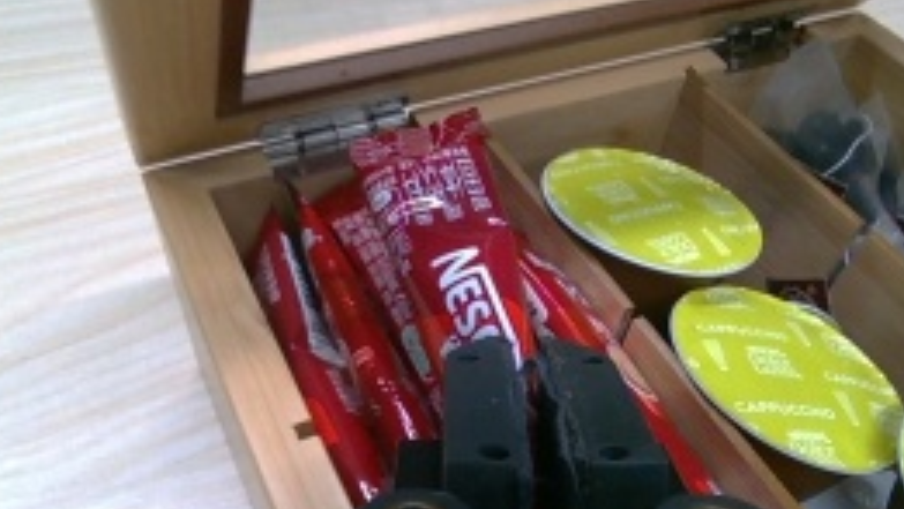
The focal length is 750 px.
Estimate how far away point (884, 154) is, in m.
0.23
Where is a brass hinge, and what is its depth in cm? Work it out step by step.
Pixel: (306, 140)
Edge pixels: (263, 153), (402, 124)
Size in pixels = sqrt((402 - 263)^2 + (153 - 124)^2) = 142 px
Real size ≈ 3.4 cm
Depth = focal length * real size / size in pixels = 750 * 3.4 / 142 = 18.0 cm
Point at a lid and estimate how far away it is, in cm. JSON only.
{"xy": [438, 43], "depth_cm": 16.7}
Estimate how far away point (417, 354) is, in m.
0.15
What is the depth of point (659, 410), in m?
0.14
